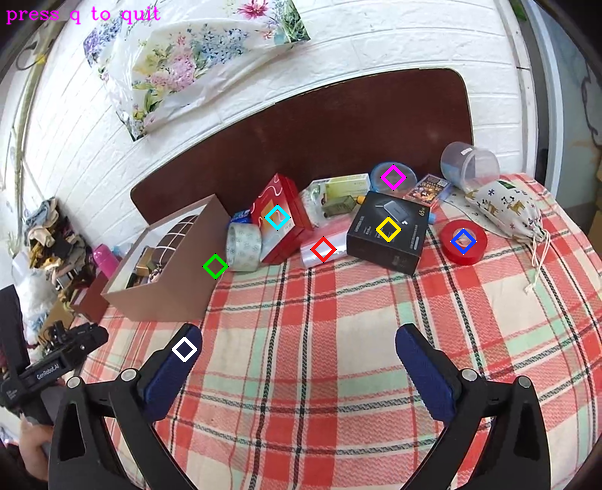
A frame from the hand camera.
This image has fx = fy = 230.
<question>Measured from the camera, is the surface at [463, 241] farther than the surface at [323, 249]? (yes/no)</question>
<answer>No</answer>
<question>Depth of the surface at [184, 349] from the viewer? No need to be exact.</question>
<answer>The surface at [184, 349] lies at roughly 8cm from the camera.</answer>
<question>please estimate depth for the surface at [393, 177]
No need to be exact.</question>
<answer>The surface at [393, 177] sits 40cm from the camera.</answer>
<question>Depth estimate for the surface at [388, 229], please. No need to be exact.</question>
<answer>In this image, the depth of the surface at [388, 229] is roughly 28cm.</answer>
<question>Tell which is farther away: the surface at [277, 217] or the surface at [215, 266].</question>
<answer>When the surface at [277, 217] and the surface at [215, 266] are compared by camera distance, the farther is the surface at [215, 266].</answer>
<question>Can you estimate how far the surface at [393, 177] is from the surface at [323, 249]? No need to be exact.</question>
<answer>The distance of the surface at [323, 249] from the surface at [393, 177] is about 20cm.</answer>
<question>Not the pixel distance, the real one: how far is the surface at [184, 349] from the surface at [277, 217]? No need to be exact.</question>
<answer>In the real scene, the surface at [184, 349] and the surface at [277, 217] are separated by 31cm, point to point.</answer>
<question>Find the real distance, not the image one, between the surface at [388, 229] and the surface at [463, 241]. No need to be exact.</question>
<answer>A straight line from the surface at [388, 229] to the surface at [463, 241] would be 12cm long.</answer>
